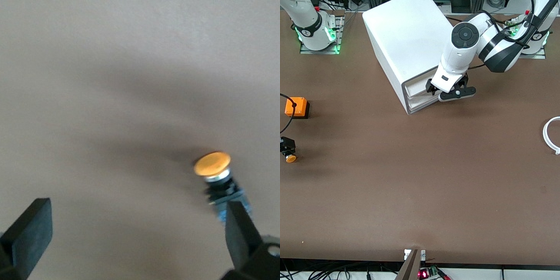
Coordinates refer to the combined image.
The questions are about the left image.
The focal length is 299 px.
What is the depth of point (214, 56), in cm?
32.0
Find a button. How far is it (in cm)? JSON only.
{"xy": [214, 166], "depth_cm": 32.3}
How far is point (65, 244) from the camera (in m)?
0.369
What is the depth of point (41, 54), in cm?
32.8
